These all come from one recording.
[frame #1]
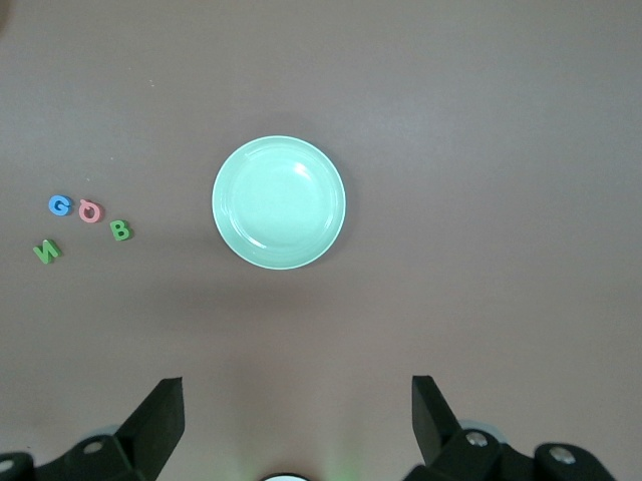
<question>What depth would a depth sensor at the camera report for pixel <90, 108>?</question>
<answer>approx. 58.1 cm</answer>
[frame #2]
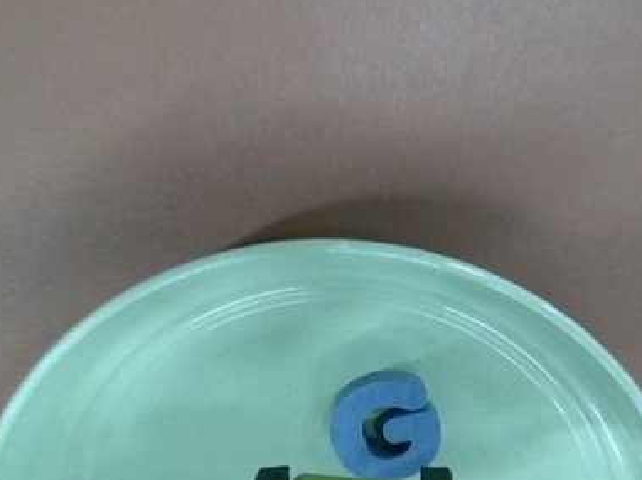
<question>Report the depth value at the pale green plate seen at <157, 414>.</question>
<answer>approx. 19.4 cm</answer>
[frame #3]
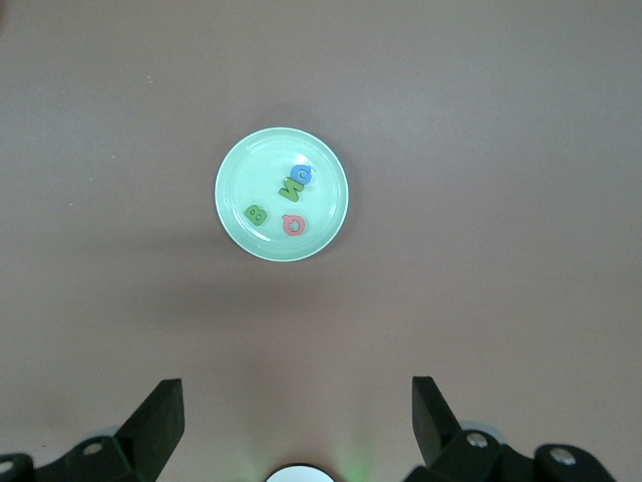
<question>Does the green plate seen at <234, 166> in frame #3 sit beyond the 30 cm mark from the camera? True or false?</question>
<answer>true</answer>
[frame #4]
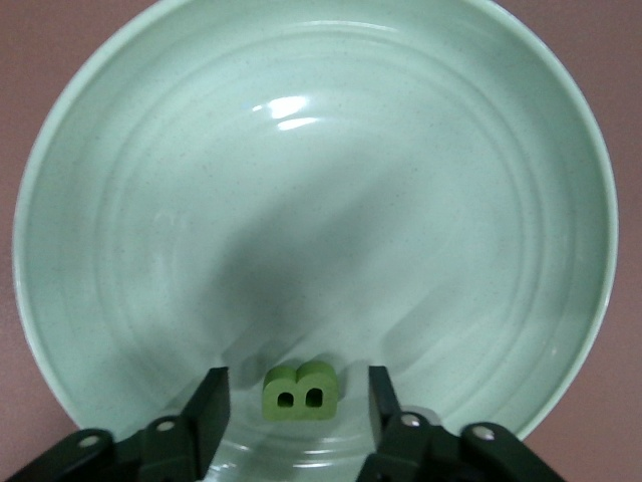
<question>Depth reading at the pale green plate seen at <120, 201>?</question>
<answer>approx. 13.1 cm</answer>
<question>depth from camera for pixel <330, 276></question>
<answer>approx. 15.1 cm</answer>
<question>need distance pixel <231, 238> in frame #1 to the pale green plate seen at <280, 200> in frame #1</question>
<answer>approx. 9.5 cm</answer>
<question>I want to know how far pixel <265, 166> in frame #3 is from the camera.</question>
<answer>approx. 59.0 cm</answer>
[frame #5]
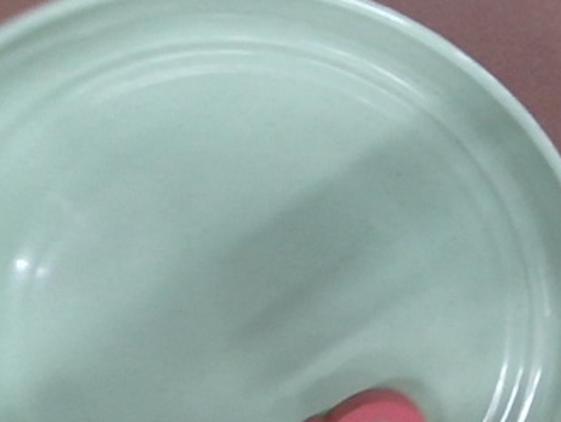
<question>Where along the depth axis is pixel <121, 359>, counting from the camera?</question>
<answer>approx. 19.1 cm</answer>
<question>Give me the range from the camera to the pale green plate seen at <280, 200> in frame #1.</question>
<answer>approx. 59.7 cm</answer>
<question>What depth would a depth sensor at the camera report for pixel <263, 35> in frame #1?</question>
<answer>approx. 56.0 cm</answer>
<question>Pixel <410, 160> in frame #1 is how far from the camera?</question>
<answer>approx. 58.6 cm</answer>
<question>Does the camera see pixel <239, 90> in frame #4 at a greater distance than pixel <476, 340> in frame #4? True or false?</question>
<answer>false</answer>
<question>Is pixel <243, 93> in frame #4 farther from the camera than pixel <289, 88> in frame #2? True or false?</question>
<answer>false</answer>
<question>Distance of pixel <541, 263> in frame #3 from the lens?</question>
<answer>approx. 61.3 cm</answer>
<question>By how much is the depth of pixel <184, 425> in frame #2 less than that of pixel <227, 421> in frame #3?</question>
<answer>48.1 cm</answer>
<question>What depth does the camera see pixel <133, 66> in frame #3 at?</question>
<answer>approx. 56.8 cm</answer>
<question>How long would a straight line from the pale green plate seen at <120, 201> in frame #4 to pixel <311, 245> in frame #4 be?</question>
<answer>approx. 6.8 cm</answer>
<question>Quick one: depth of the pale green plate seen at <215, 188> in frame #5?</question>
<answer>approx. 17.9 cm</answer>
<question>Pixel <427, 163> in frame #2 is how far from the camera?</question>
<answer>approx. 17.5 cm</answer>
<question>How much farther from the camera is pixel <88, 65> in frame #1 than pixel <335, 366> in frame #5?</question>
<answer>38.0 cm</answer>
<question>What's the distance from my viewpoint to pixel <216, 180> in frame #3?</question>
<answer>approx. 59.7 cm</answer>
